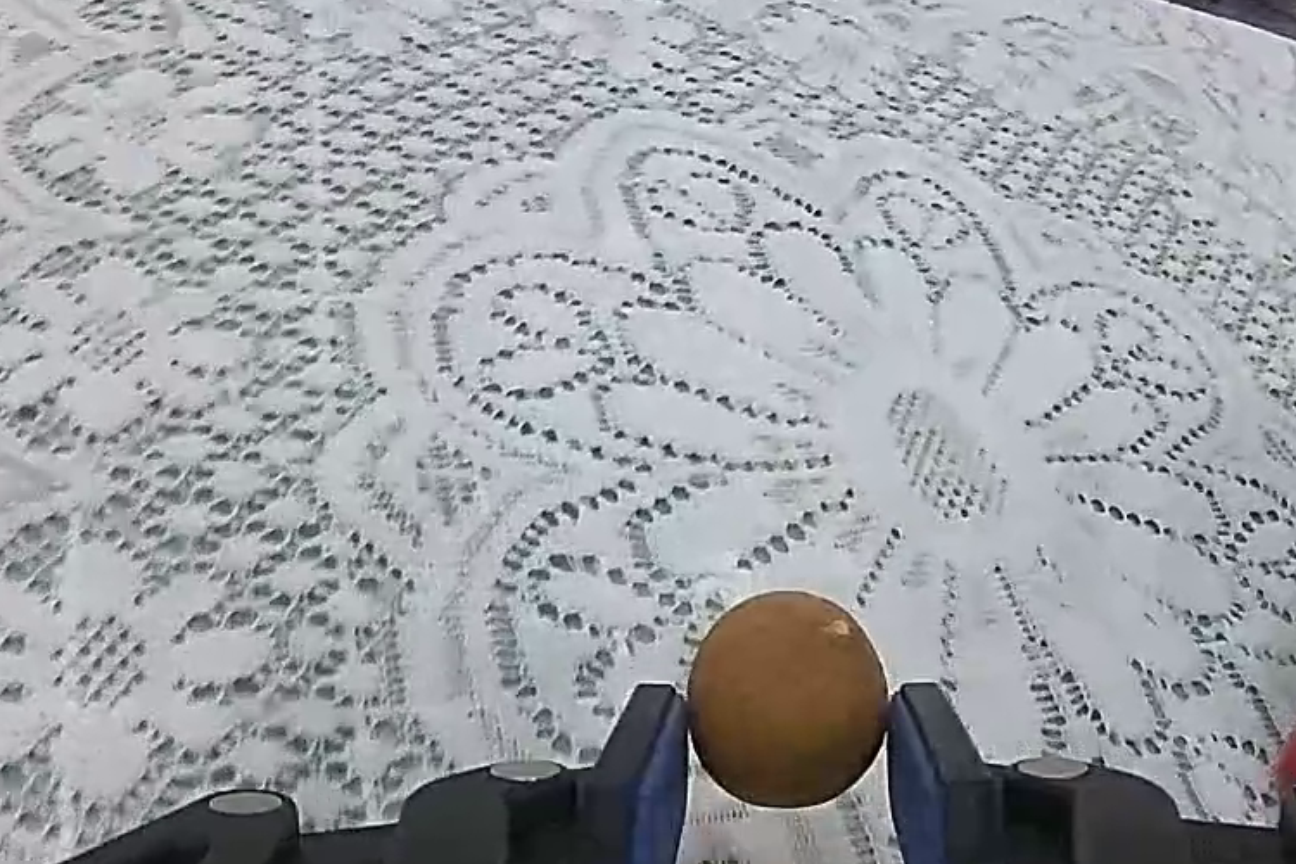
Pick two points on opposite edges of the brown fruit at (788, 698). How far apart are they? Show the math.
Physical size ~ 2.7 cm
Endpoints: (788, 590), (788, 809)
Apparent size = 809 - 590 = 219 px
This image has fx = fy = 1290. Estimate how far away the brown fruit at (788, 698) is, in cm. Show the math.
Distance from the camera = focal length * physical size / apparent size = 1290 * 2.7 / 219 = 15.9 cm
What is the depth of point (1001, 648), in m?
0.252
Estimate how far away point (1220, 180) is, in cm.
45.5
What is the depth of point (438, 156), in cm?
30.1
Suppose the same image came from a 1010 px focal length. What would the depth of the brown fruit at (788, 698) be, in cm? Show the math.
Distance from the camera = focal length * physical size / apparent size = 1010 * 2.7 / 219 = 12.5 cm
